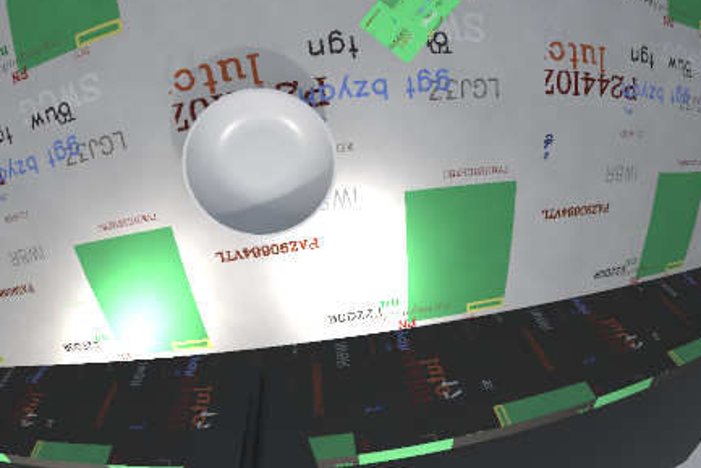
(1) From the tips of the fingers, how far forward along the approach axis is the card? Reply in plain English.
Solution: About 0.262 m, forward only.
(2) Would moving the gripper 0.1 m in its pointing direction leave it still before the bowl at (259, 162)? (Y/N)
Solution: Y
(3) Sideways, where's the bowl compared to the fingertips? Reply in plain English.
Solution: Around 0.026 m to the left.
